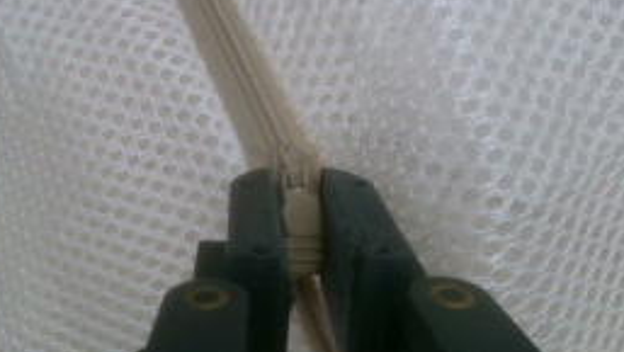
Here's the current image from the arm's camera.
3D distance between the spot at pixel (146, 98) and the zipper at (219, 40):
2.1 cm
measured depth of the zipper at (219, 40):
11.1 cm
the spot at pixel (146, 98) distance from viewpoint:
10.2 cm
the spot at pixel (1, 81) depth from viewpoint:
11.0 cm
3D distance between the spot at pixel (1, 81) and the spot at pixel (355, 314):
9.2 cm
